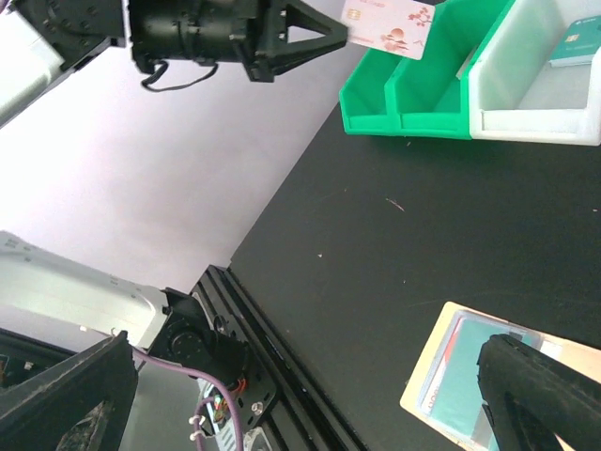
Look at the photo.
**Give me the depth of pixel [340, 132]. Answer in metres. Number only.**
0.679

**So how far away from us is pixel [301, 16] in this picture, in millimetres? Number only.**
345

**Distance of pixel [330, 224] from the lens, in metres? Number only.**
0.554

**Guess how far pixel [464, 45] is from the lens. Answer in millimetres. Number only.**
503

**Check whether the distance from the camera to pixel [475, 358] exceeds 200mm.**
Yes

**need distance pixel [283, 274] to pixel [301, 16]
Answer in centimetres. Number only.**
36.0

